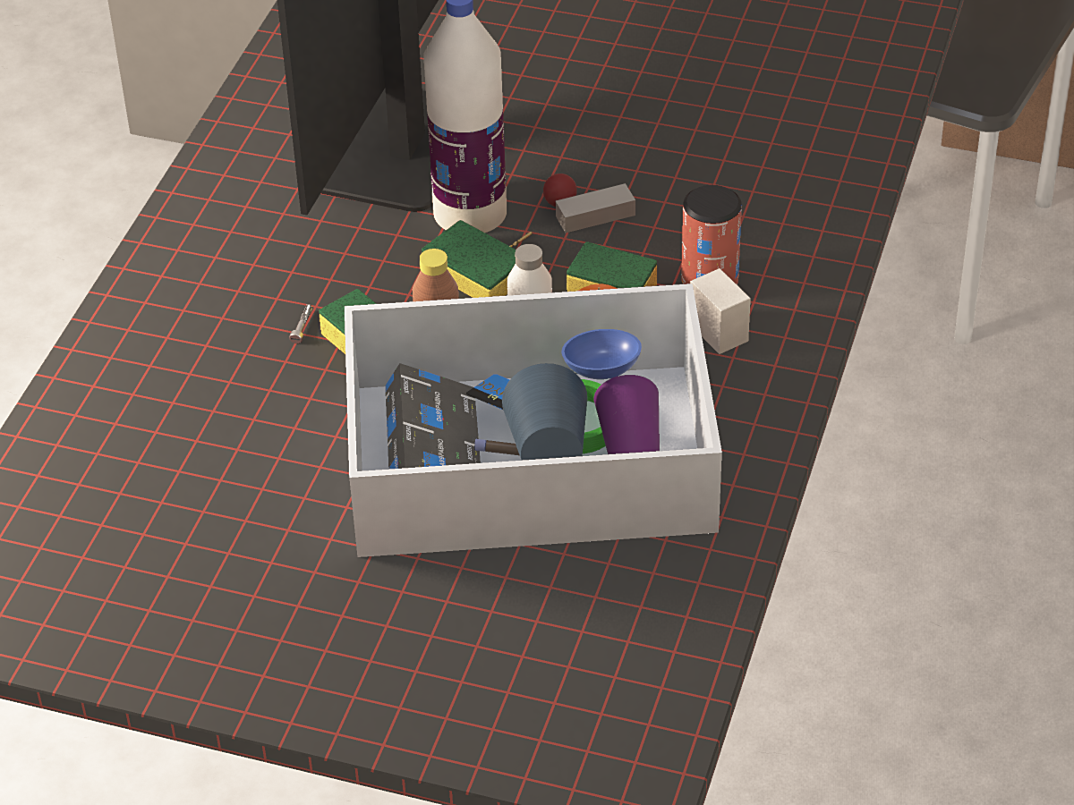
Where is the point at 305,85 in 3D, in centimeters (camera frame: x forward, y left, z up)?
(282.6, 25.4, 34.9)

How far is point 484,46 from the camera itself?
2.899m

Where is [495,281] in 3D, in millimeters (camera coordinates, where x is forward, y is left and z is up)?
(2949, 48, 139)

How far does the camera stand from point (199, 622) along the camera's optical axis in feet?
8.634

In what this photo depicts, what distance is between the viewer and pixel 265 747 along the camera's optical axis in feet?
8.263

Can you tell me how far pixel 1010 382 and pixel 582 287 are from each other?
4.358 ft

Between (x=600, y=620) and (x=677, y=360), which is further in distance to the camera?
(x=677, y=360)

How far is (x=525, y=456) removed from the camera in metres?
2.667

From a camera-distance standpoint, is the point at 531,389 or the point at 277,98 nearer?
the point at 531,389

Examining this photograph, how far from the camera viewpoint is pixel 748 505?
2.733 metres

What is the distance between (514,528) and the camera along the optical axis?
2.679m

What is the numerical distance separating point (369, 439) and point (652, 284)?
396 millimetres

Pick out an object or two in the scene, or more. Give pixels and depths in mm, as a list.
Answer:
- box (721, 310): 2856 mm
- sponge (475, 259): 2977 mm

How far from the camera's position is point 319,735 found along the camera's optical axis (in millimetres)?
2524

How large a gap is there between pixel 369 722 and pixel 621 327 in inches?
22.12

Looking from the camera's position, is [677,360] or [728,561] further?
[677,360]

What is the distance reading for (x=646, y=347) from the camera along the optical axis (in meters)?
2.859

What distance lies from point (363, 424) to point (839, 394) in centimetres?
141.1
